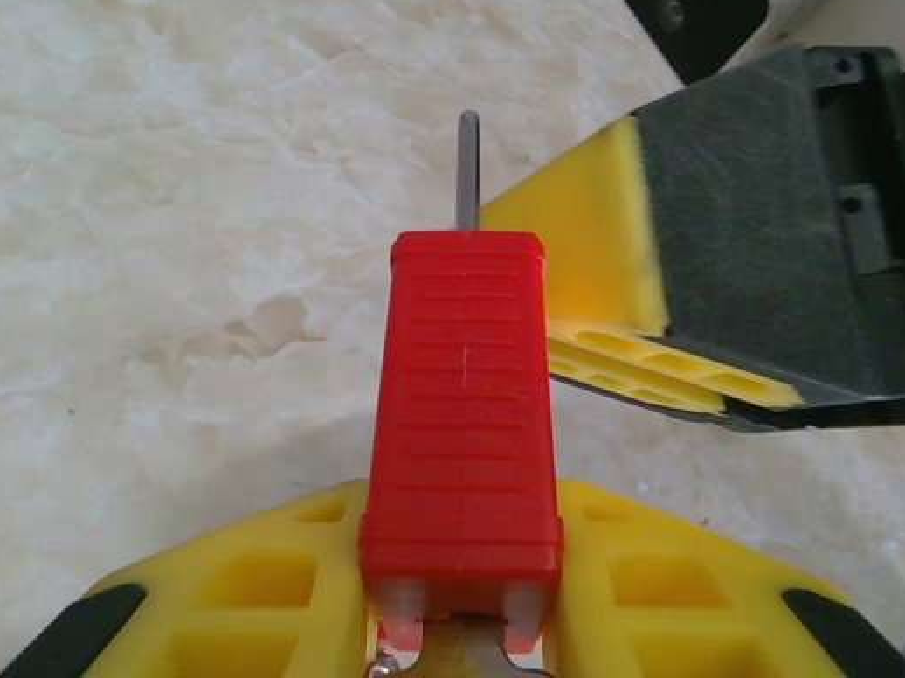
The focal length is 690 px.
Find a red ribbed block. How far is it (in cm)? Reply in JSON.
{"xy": [460, 521], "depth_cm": 6.7}
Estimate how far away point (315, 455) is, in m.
0.290
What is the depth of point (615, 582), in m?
0.069
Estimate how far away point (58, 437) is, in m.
0.247
